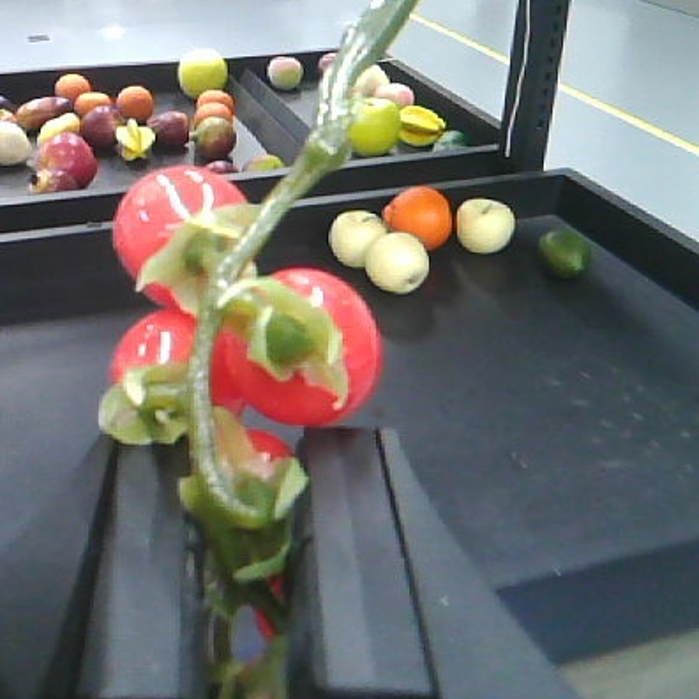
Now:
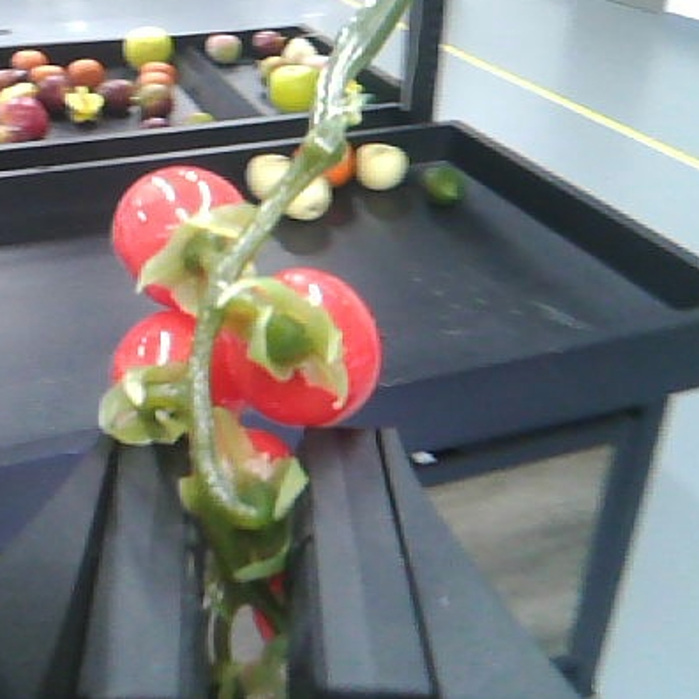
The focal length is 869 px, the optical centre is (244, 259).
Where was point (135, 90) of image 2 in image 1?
[190, 125]
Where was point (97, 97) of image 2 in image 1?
[148, 132]
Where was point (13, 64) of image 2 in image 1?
[56, 91]
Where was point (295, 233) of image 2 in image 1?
[389, 310]
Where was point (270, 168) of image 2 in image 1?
[358, 228]
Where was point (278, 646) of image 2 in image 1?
moved
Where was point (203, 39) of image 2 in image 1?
[264, 63]
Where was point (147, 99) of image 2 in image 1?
[204, 135]
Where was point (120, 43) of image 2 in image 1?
[173, 67]
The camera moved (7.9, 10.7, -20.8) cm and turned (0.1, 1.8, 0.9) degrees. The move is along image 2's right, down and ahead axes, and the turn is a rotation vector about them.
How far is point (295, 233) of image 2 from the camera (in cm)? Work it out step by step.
Match in image 1: (389, 310)
Lens distortion: small
Without the rotation = (389, 310) rotated by (-0.1, -1.8, -0.9) degrees = (362, 309)
Shift in y = 309 - 233 = 76 px
Pixels from centre = 309 - 259 = 50 px
Depth = (focal length * move down - pixels from centre * move ahead) / shift = (869 * 10.7 - 50 * (-20.8)) / 76 = (9298.3 - (-1040)) / 76 = 10338.3 / 76 = 136.0 cm
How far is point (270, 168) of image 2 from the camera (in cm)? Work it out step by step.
Match in image 1: (358, 228)
Lens distortion: small
Without the rotation = (358, 228) rotated by (-0.1, -1.8, -0.9) degrees = (330, 228)
Shift in x = 330 - 270 = 60 px
Pixels from centre = 330 - 244 = 86 px
Depth = (focal length * move right - pixels from centre * move ahead) / shift = (869 * 7.9 - 86 * (-20.8)) / 60 = (6865.1 - (-1788.8)) / 60 = 8653.9 / 60 = 144.2 cm
